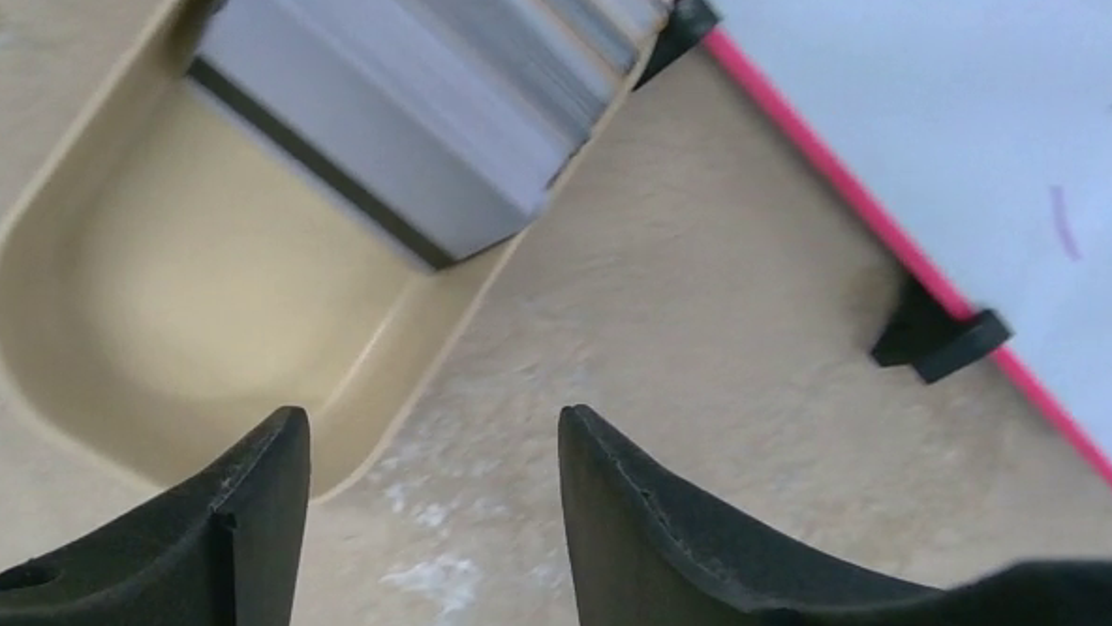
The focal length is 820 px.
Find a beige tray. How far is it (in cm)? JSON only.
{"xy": [196, 297], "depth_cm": 22.6}
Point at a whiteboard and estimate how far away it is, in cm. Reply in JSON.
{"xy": [975, 14], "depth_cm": 21.8}
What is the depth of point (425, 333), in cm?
22.7
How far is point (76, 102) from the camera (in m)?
0.211
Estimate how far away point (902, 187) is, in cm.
25.1
